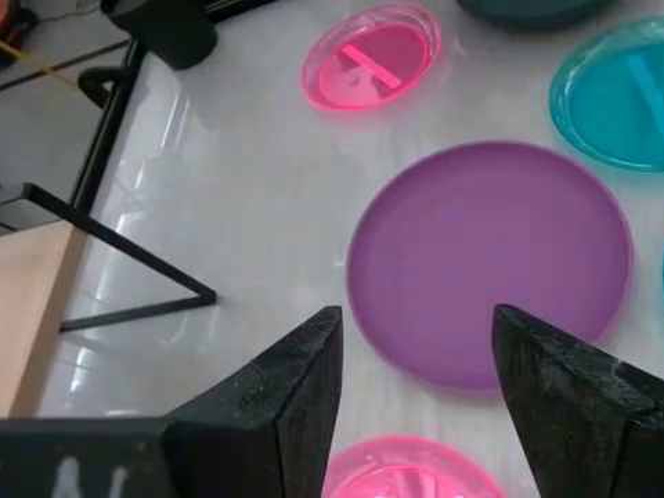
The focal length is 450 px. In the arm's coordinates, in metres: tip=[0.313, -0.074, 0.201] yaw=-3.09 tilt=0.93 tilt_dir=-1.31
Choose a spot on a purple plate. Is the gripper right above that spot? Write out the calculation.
Purple plate: pixel (484, 262)
Where the gripper would land: (488, 450)
Offset right in the image ≈ 0.015 m
Offset up in the image ≈ 0.127 m
Image right, in the arm's axes = (cos(yaw), sin(yaw)) = (cos(-3.09), sin(-3.09)) = (-0.999, -0.052)
Image up, in the arm's axes = (-sin(yaw), cos(yaw)) = (0.052, -0.999)
Move = offset right · image right + offset up · image up = 0.015 · (-0.999, -0.052) + 0.127 · (0.052, -0.999) = (-0.008, -0.128) m
Target = tip + move = (0.313, -0.074) + (-0.008, -0.128) = (0.305, -0.202) m
Distance to move = √((-0.008)² + (-0.128)²) = 0.128 m
Lined up (within 0.02 m)? 0.128 ≥ 0.02, so no
